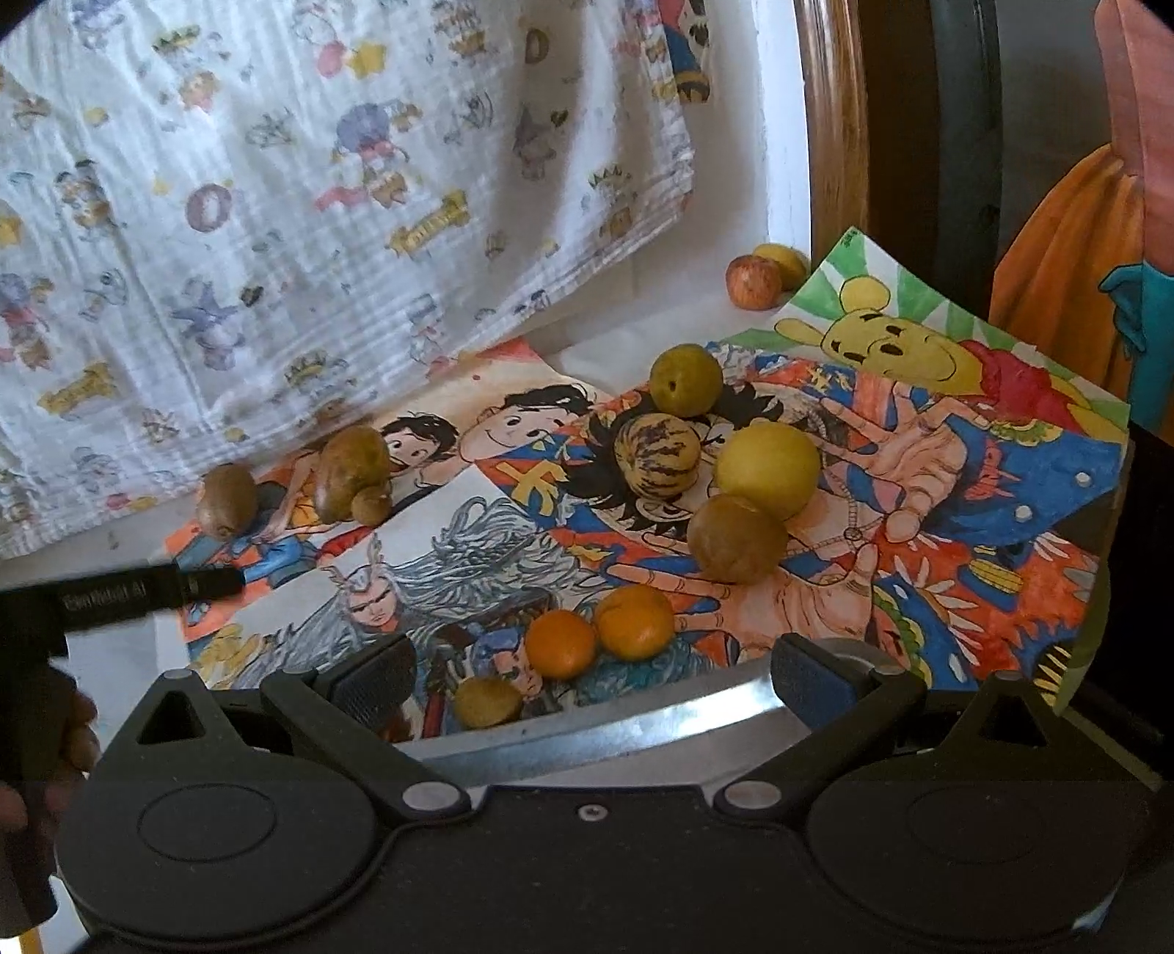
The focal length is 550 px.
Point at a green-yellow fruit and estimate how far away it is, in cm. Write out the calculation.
Location: (687, 380)
Edge pixels: (651, 396), (721, 368)
Size in pixels = sqrt((721 - 651)^2 + (396 - 368)^2) = 75 px
Physical size: about 5.6 cm
Distance = focal length * physical size / size in pixels = 550 * 5.6 / 75 = 41.1 cm
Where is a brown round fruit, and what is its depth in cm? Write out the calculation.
Location: (736, 538)
Edge pixels: (693, 515), (774, 569)
Size in pixels = sqrt((774 - 693)^2 + (569 - 515)^2) = 97 px
Physical size: about 4.9 cm
Distance = focal length * physical size / size in pixels = 550 * 4.9 / 97 = 27.8 cm
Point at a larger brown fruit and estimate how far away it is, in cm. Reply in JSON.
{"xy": [353, 470], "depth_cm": 35.3}
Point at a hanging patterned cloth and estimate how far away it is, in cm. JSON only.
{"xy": [294, 221], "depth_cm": 30.9}
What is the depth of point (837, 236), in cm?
53.3
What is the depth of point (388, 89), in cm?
28.9
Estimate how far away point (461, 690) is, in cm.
23.3
